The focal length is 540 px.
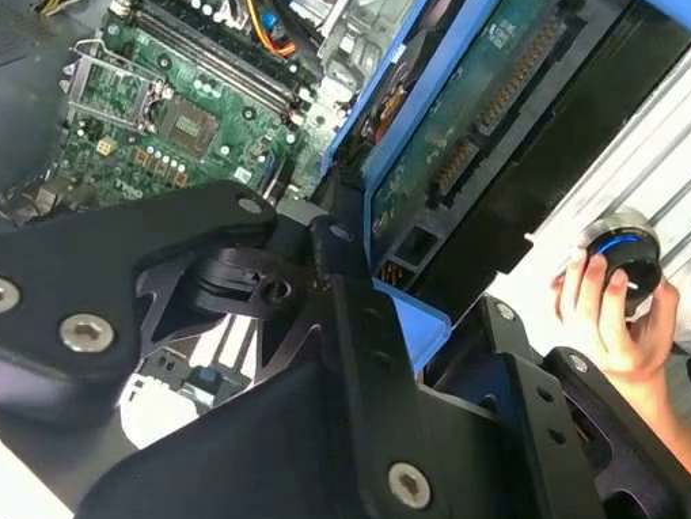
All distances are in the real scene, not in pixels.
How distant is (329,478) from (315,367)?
0.02 m

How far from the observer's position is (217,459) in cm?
6.4

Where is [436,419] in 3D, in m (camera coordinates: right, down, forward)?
(0.014, 0.025, 0.084)

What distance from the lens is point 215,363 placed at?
0.44 meters

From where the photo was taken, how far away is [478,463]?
0.262ft

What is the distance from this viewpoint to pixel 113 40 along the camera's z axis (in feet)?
1.35

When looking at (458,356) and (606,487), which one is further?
(458,356)

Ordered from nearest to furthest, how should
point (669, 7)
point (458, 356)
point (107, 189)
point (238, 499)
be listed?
point (238, 499) → point (669, 7) → point (458, 356) → point (107, 189)

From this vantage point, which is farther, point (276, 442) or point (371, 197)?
point (371, 197)

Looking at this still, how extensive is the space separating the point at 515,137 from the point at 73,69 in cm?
39.7

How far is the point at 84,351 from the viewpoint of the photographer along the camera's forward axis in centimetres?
6.5

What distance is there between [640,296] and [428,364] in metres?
0.40

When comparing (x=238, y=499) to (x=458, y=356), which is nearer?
(x=238, y=499)

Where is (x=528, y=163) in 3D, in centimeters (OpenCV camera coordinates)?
(3.8, -2.0, 11.0)

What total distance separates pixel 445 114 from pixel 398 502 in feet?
0.29

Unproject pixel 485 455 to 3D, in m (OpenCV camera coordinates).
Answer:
(0.021, 0.030, 0.082)

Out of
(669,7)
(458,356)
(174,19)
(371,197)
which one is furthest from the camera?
(174,19)

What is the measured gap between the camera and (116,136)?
45.5 cm

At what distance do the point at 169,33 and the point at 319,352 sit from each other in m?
0.39

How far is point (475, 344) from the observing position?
0.386 feet

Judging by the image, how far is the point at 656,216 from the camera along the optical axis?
0.47 m

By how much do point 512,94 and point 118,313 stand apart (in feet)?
0.27

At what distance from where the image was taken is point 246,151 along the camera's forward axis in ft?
1.49
